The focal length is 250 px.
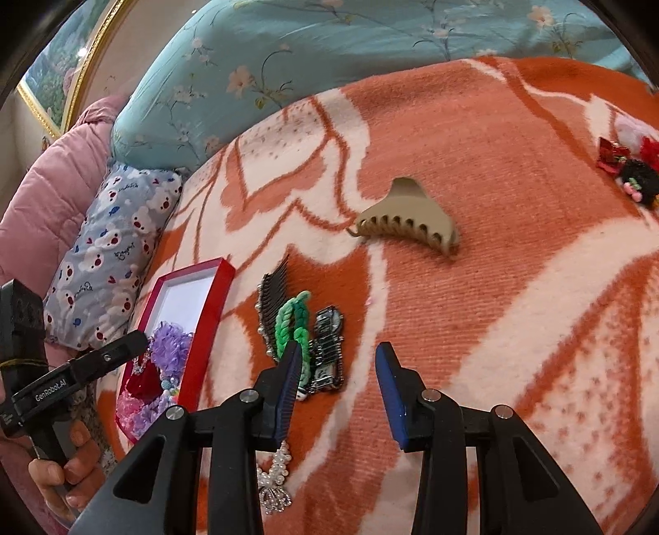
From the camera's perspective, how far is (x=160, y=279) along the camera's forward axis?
389 millimetres

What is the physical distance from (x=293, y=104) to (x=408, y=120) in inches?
7.96

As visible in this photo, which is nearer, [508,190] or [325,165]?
[508,190]

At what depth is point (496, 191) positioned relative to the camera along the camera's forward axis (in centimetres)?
17.6

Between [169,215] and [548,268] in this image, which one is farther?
[169,215]

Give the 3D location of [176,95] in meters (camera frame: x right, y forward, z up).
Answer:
(-0.332, 0.346, 0.392)

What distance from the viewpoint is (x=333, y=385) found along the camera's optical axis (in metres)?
0.177

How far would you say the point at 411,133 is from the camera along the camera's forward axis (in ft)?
0.875

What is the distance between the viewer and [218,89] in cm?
34.5

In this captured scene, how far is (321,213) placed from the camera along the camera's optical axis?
0.299 meters

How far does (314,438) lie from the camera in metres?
0.167

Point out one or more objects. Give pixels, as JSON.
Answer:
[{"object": "grey-blue pillow", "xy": [111, 251]}, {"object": "padded pink quilt", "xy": [53, 189]}, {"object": "pale wall", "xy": [119, 70]}]

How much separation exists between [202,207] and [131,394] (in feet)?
1.234

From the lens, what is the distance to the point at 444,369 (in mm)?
141

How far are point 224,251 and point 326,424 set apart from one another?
0.289 meters

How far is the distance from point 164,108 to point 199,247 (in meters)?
0.357

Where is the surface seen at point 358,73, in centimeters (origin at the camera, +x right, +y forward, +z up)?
(4.0, 30.6, 33.8)

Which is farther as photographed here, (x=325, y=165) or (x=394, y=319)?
(x=325, y=165)
